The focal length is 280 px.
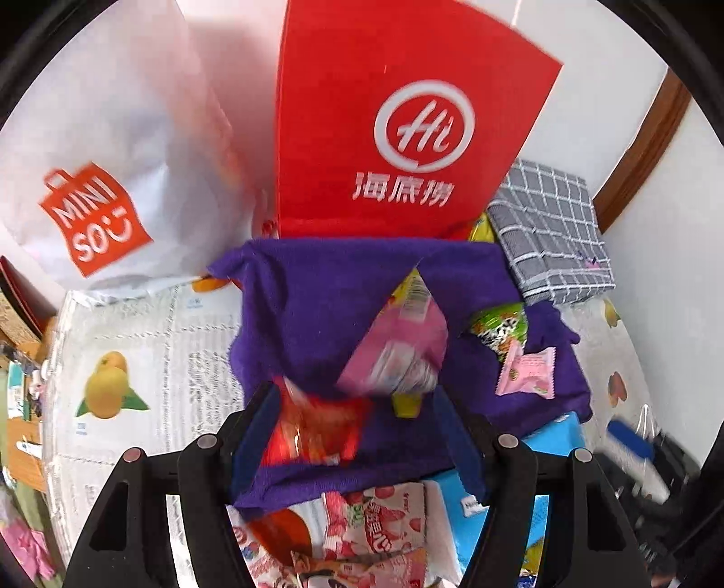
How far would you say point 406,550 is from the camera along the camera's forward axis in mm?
148

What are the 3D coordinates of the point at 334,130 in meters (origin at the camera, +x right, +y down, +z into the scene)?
(-0.016, -0.133, 0.168)

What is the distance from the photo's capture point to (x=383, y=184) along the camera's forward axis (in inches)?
8.76

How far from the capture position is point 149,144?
0.11 m

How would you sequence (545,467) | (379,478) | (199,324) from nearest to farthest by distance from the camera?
(545,467)
(379,478)
(199,324)

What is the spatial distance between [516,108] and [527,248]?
6.49 inches

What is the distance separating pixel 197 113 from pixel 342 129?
10.7 cm

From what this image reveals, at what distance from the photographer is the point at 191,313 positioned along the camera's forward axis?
0.742ft

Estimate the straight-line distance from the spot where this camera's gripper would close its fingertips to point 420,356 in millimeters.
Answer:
57

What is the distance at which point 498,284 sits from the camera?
30.2cm

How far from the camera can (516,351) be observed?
232 mm

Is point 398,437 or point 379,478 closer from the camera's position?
point 379,478

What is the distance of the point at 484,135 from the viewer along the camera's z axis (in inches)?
7.27

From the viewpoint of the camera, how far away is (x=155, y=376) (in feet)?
0.62

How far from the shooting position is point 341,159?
19.4cm

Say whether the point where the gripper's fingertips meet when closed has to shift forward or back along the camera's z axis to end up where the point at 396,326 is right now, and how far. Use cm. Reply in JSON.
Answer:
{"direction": "forward", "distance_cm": 4.1}

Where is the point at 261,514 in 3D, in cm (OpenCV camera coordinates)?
(-6.8, 14.4, 15.4)

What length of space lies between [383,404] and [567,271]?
0.30 metres

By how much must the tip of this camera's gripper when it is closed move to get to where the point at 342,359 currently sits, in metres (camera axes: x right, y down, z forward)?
(-0.011, 0.003, 0.099)

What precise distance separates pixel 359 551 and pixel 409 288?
18.8 cm

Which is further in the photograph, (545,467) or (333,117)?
(333,117)

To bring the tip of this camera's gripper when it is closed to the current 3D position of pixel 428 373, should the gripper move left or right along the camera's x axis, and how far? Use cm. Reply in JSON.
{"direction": "right", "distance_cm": 4.7}

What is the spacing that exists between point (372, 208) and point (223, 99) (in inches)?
7.82

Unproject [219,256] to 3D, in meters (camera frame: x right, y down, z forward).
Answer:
(-0.126, -0.053, 0.229)

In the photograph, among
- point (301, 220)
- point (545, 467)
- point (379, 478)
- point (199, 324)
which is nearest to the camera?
point (545, 467)

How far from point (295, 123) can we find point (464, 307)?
23.7 cm

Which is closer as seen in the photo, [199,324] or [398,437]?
[398,437]
